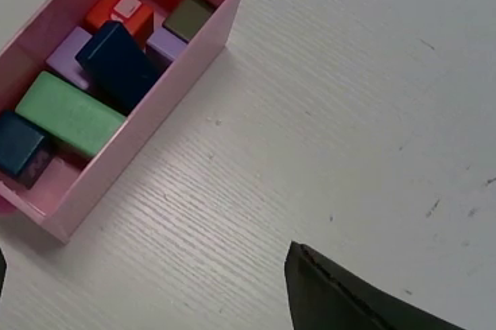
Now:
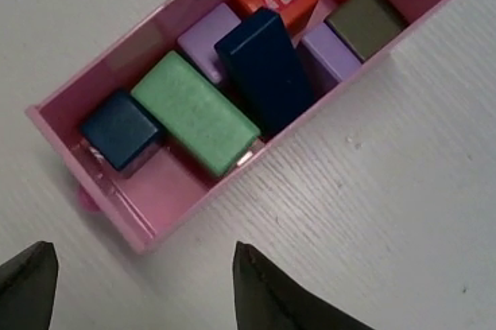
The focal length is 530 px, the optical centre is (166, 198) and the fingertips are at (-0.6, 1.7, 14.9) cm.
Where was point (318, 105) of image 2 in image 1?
[160, 82]
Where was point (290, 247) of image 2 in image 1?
[182, 216]
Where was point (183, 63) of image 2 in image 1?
[55, 79]
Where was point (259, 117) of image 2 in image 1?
[124, 108]
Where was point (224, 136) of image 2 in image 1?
[100, 130]
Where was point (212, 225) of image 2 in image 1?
[110, 212]
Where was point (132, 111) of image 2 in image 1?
[20, 125]
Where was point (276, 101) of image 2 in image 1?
[136, 92]
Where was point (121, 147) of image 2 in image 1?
[16, 156]
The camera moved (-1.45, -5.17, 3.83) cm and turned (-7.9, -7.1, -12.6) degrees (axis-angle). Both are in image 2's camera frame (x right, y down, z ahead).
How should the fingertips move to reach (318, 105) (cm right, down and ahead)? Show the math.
In image 1: (160, 82)
Lens distortion: small
Corrected for the turn = (160, 82) rotated by (7.9, 7.1, 12.6) degrees = (262, 11)
Shift in y = 11 - 105 = -94 px
Pixels from centre = 11 - 198 = -187 px
Depth = (focal length * move down - pixels from centre * move ahead) / shift = (530 * (-5.17) - (-187) * 3.83) / (-94) = (-2740.1 - (-716.21)) / (-94) = -2023.89 / (-94) = 21.5 cm
Right of the camera = (x - centre x) * depth / focal length = (318 - 166) * 21.5 / 530 = 6.2 cm
Down from the camera = (y - centre y) * depth / focal length = (105 - 198) * 21.5 / 530 = -3.8 cm
From the fingertips = (right, down, depth) - fingertips = (6.2, -3.8, 21.5) - (-0.6, 1.7, 14.9) = (6.8, -5.5, 6.6) cm
Is that point where the fingertips would close? no
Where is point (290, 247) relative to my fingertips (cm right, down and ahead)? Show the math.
In image 1: (182, 216)
Lens distortion: small
Corrected for the turn = (182, 216) rotated by (7.9, 7.1, 12.6) degrees = (252, 153)
Shift in y = 153 - 247 = -94 px
Pixels from centre = 153 - 198 = -45 px
Depth = (focal length * move down - pixels from centre * move ahead) / shift = (530 * (-5.17) - (-45) * 3.83) / (-94) = (-2740.1 - (-172.35)) / (-94) = -2567.75 / (-94) = 27.3 cm
Right of the camera = (x - centre x) * depth / focal length = (290 - 166) * 27.3 / 530 = 6.4 cm
Down from the camera = (y - centre y) * depth / focal length = (247 - 198) * 27.3 / 530 = 2.5 cm
From the fingertips = (right, down, depth) - fingertips = (6.4, 2.5, 27.3) - (-0.6, 1.7, 14.9) = (7.0, 0.8, 12.4) cm
Is that point where the fingertips would close? no
